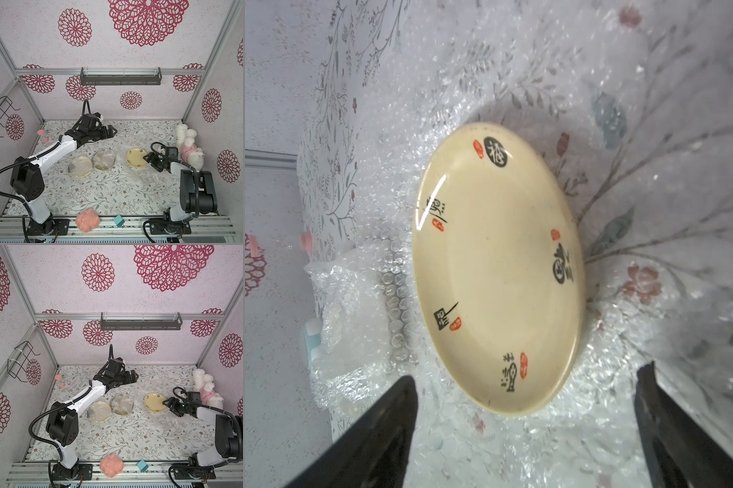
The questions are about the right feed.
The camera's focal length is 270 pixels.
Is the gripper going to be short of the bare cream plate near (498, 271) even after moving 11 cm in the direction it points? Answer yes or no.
no
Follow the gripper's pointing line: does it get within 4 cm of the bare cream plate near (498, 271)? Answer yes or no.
yes
